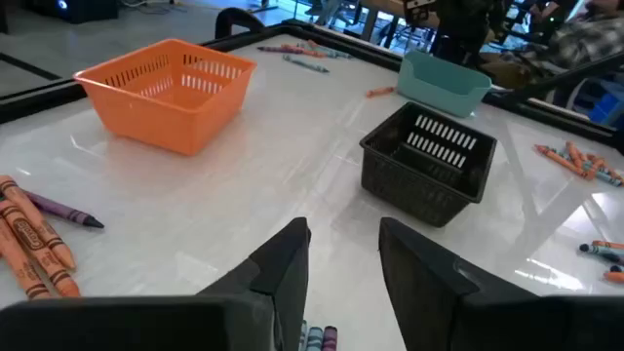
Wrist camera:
- Because of the orange crayon located at (10, 189), which side of the frame is the safe lane, left or right?
= right
- To tow the black basket located at (427, 155) toward the nearer side edge of the picture, do you pull it right?
= yes
